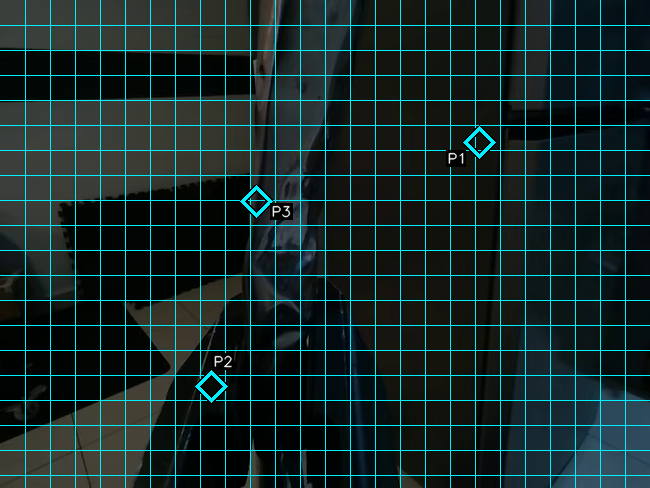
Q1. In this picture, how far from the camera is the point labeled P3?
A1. The camera's distance to the point labeled P3 comes out to 2.7 inches.

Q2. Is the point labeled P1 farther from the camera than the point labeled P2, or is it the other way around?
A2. From the camera's viewpoint, the farther of the point labeled P1 and the point labeled P2 is the point labeled P1.

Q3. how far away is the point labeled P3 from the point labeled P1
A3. A string stretched from the point labeled P1 to the point labeled P3 would measure 23.5 inches.

